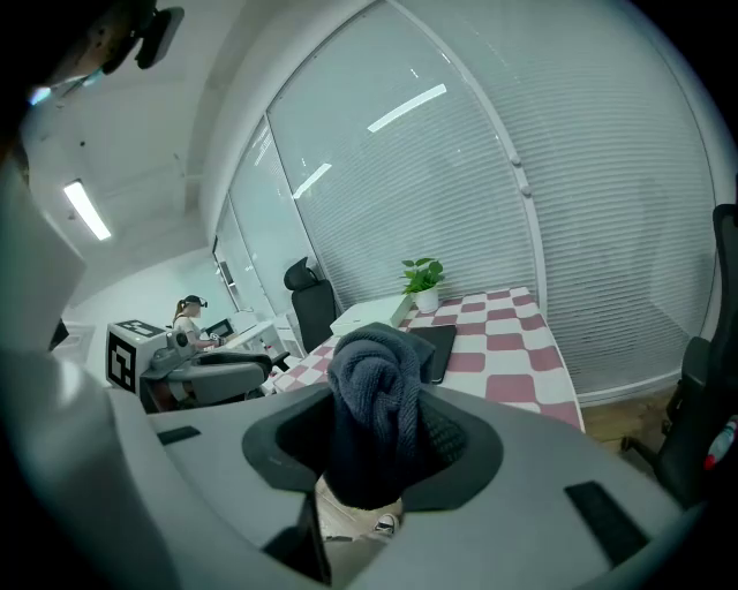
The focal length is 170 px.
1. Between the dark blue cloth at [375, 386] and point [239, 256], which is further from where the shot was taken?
Point [239, 256]
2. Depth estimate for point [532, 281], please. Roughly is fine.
51 cm
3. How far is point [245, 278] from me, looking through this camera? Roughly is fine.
202 cm
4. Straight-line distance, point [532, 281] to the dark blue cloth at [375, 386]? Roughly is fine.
75 cm
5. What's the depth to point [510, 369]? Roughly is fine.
27 cm
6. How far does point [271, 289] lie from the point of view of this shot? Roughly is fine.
166 cm
